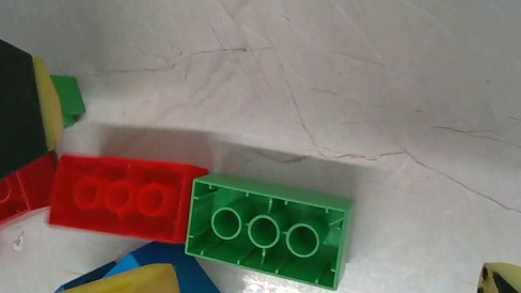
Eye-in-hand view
Operator: Which half of the picture would contain the green lego @ x=65, y=86, left or right, after a flip that keeps the top and bottom edges where they are?
Robot: right
Operator: Rotating the picture 90 degrees counterclockwise, which would sit farther left, the red lego @ x=120, y=196 or the green lego @ x=65, y=86?
Robot: the green lego
Operator: If a vertical line through the gripper splits the frame and I delete the piece lacking the green lego @ x=65, y=86, is it the right or left piece that gets deleted?
Robot: right
